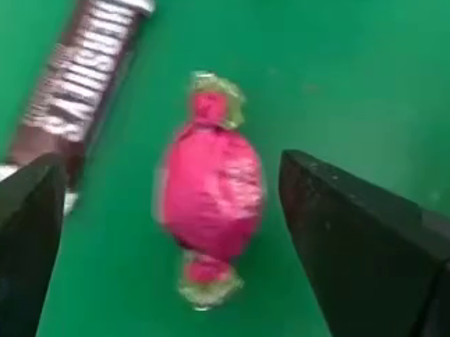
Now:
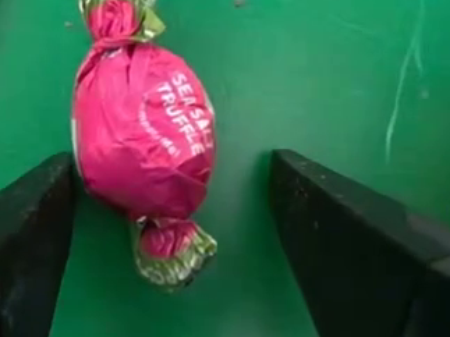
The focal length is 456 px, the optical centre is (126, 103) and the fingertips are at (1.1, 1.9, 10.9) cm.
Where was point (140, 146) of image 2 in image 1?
[205, 201]
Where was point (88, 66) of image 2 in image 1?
[185, 134]
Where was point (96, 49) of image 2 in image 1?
[194, 124]
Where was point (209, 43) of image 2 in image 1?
[284, 120]
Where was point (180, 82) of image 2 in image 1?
[246, 164]
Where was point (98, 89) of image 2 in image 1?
[187, 154]
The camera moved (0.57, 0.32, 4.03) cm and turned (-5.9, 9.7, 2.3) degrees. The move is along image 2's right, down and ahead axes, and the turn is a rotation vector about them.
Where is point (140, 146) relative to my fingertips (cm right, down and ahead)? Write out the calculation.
Same point in image 1: (205, 201)
Lens distortion: too large to triangulate
Estimated depth ≈ 8.4 cm
Right of the camera = (x − centre x) × depth ÷ focal length = (140 − 126) × 8.4 ÷ 456 = 0.3 cm
Down from the camera = (y − centre y) × depth ÷ focal length = (146 − 103) × 8.4 ÷ 456 = 0.8 cm
From the fingertips = (right, down, depth) − fingertips = (0.3, 0.8, 8.4) − (1.1, 1.9, 10.9) = (-0.8, -1.1, -2.5) cm
Would the fingertips close on that exact spot? no
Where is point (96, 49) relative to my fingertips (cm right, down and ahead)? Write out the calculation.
Same point in image 1: (194, 124)
Lens distortion: small
With the camera's turn undone = (194, 124) rotated by (5.9, -9.7, -2.3) degrees = (116, 76)
Disparity in y = 76 − 49 = 27 px
Pixels from centre = 76 − 103 = -27 px
Depth = (focal length × move down − pixels from centre × move ahead) ÷ disparity = (456 × 0.32 − (-27) × 4.03) ÷ 27 = (145.92 − (-108.81)) ÷ 27 = 254.73 ÷ 27 = 9.4 cm
Right of the camera = (x − centre x) × depth ÷ focal length = (96 − 126) × 9.4 ÷ 456 = -0.6 cm
Down from the camera = (y − centre y) × depth ÷ focal length = (49 − 103) × 9.4 ÷ 456 = -1.1 cm
From the fingertips = (right, down, depth) − fingertips = (-0.6, -1.1, 9.4) − (1.1, 1.9, 10.9) = (-1.7, -3.0, -1.5) cm
Would the fingertips close on that exact spot? no
